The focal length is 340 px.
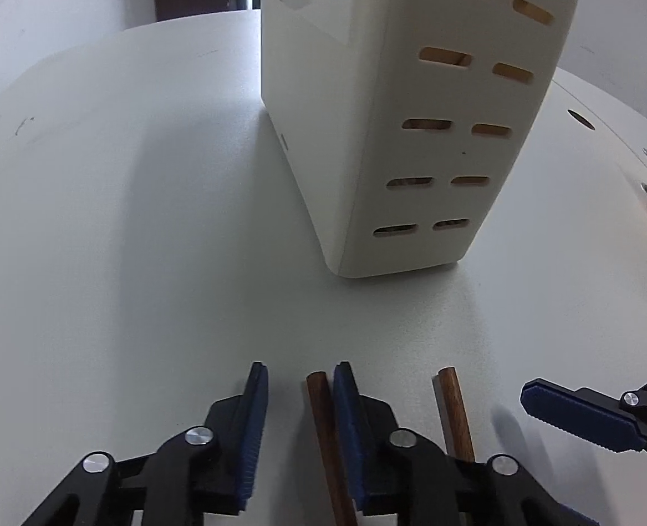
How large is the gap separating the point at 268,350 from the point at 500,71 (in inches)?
5.36

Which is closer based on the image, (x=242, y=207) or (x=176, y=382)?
(x=176, y=382)

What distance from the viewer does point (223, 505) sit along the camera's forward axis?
0.059 m

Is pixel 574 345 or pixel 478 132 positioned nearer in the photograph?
pixel 478 132

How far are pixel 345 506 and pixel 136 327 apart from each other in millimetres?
114

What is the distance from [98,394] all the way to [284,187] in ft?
0.490

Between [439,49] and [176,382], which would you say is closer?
[439,49]

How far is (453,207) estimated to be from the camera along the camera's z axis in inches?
5.38

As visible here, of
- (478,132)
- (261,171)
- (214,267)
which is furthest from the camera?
(261,171)

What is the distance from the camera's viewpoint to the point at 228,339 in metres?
0.135

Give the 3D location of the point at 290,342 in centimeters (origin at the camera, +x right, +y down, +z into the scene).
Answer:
(-1.4, 3.3, 13.7)

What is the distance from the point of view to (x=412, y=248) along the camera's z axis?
0.151 m

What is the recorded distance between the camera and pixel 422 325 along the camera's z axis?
0.487ft

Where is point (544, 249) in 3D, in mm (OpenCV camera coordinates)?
(147, -12, 191)

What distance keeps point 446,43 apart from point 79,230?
0.205 meters

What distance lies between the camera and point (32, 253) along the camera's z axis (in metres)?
0.152

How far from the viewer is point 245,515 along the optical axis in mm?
93

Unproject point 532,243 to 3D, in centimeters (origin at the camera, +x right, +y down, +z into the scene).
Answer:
(13.7, -1.5, 19.3)

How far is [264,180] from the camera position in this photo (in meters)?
0.201

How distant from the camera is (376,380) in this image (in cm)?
13.0

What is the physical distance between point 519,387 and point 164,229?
19.7cm

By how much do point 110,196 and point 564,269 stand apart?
0.298 meters

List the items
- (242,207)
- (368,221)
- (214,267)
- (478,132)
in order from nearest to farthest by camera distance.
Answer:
1. (478,132)
2. (368,221)
3. (214,267)
4. (242,207)
